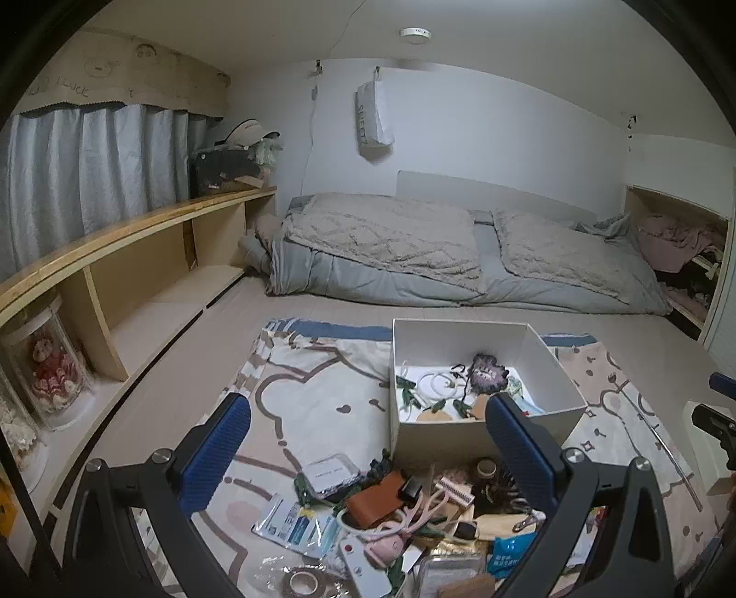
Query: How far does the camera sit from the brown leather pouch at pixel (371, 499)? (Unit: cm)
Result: 29.3
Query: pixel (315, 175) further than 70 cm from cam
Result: Yep
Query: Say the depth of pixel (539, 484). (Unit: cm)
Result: 6.1
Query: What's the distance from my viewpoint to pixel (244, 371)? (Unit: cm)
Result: 50.5
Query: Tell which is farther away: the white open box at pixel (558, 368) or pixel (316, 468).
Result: white open box at pixel (558, 368)
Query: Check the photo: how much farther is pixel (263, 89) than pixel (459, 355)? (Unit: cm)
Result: 36.3
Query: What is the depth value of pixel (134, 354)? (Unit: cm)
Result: 48.5
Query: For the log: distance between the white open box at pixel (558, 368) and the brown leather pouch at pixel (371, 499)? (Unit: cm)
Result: 38.7
